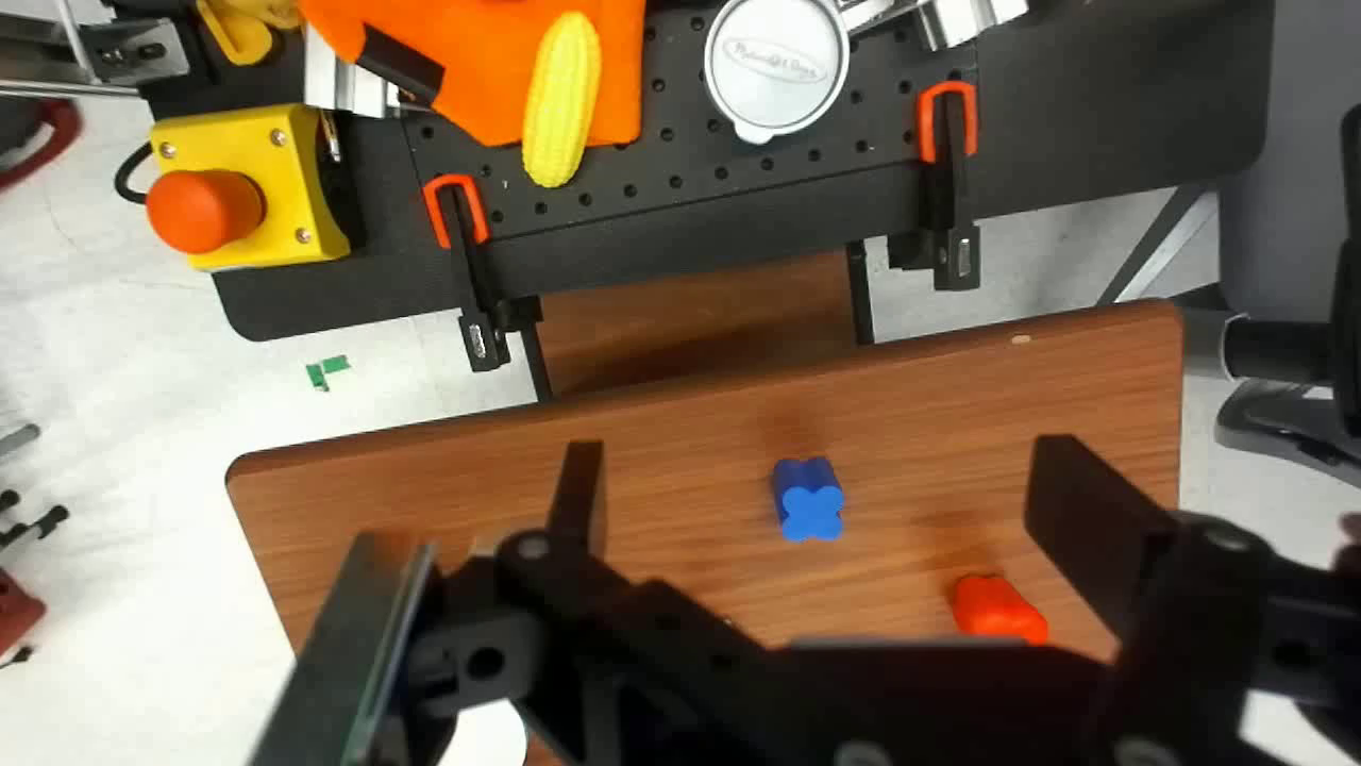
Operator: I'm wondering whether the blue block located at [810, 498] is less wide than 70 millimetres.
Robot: Yes.
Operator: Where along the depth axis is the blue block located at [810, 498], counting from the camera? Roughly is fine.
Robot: 18 inches.
